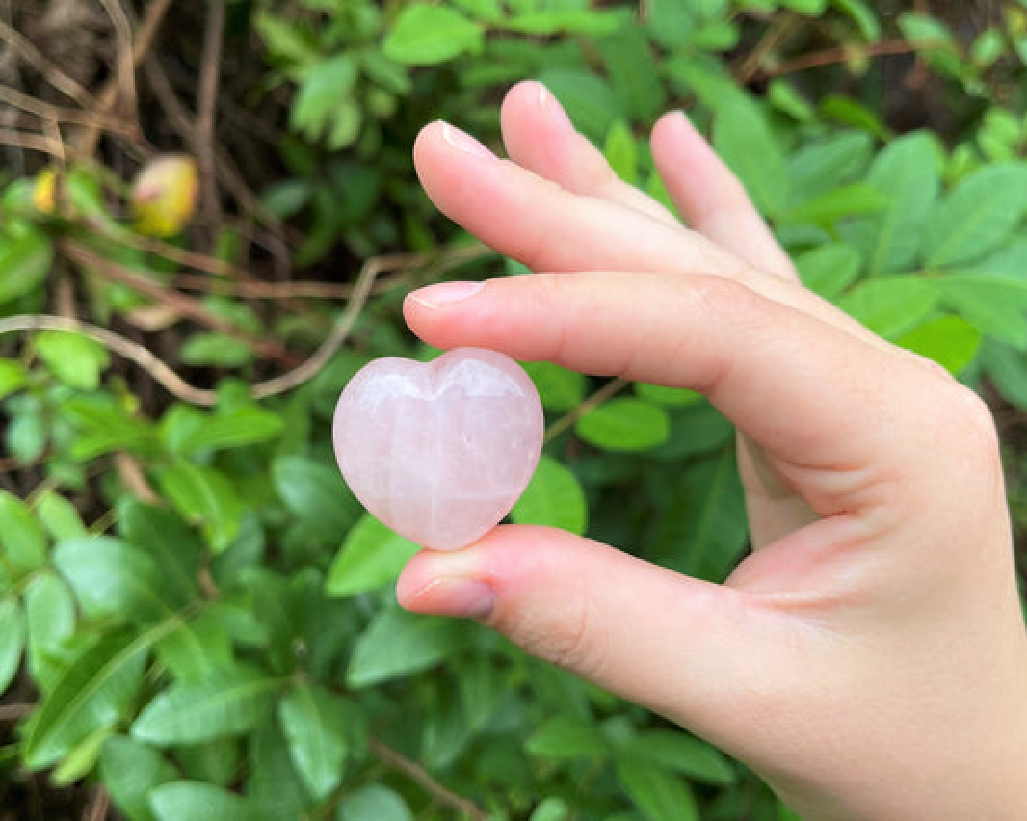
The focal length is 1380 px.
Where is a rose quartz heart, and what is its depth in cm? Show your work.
Pixel: (440, 442)
Edges: (340, 463), (542, 421)
Size in the image = √((542 - 340)² + (463 - 421)²) = 206 px
Real size ≈ 3.2 cm
Depth = focal length · real size / size in the image = 1380 · 3.2 / 206 = 21.4 cm
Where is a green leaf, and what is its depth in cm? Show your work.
Pixel: (207, 708)
Edges: (131, 731), (280, 683)
Size in the image = √((280 - 131)² + (731 - 683)²) = 157 px
Real size ≈ 2.9 cm
Depth = focal length · real size / size in the image = 1380 · 2.9 / 157 = 25.5 cm
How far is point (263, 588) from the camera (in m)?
0.262
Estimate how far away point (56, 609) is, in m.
0.271
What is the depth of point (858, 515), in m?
0.213
